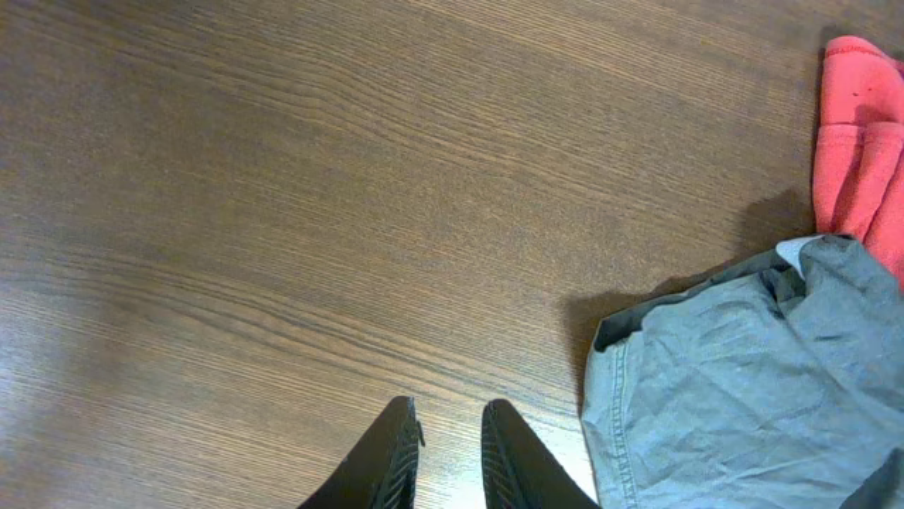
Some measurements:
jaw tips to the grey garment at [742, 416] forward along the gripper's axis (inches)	8.0
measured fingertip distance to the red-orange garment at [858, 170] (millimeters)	430
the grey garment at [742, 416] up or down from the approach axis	down
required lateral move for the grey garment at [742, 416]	right
